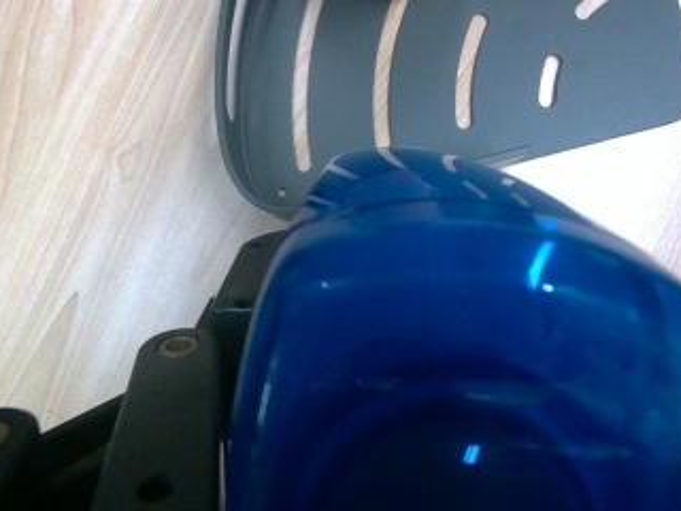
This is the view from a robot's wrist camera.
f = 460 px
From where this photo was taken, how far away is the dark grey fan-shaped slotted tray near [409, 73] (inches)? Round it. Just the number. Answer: 9
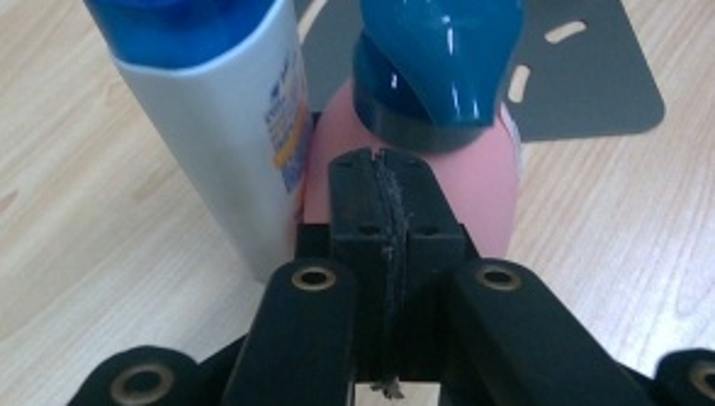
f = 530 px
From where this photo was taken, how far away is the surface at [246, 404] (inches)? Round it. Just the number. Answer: 2
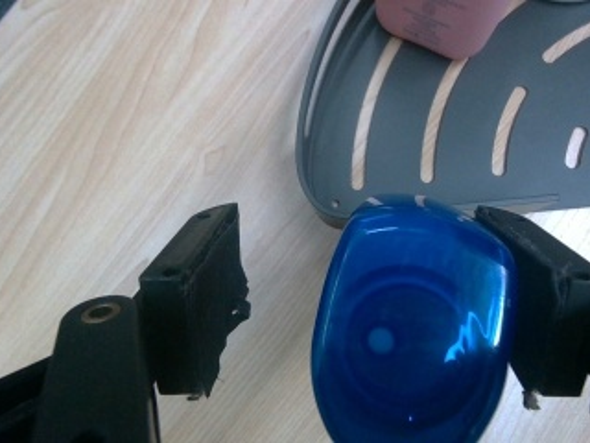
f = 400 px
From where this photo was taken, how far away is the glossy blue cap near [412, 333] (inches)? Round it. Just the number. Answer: 3
